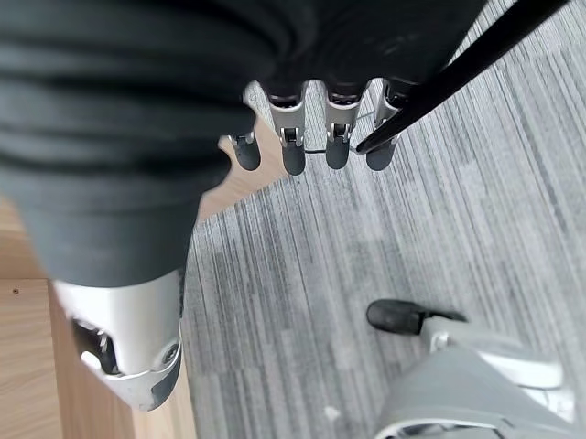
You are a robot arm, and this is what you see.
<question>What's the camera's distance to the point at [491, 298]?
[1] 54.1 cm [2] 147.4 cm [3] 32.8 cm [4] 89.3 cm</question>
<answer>1</answer>
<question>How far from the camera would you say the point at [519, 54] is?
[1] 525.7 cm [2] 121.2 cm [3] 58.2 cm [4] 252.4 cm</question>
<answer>3</answer>
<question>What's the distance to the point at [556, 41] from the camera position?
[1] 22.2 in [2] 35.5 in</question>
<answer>1</answer>
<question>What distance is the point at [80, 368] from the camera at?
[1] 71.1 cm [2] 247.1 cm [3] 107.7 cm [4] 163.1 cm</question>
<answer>1</answer>
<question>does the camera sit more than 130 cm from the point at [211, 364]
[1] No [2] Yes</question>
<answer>1</answer>
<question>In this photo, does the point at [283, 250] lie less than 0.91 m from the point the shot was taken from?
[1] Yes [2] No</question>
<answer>1</answer>
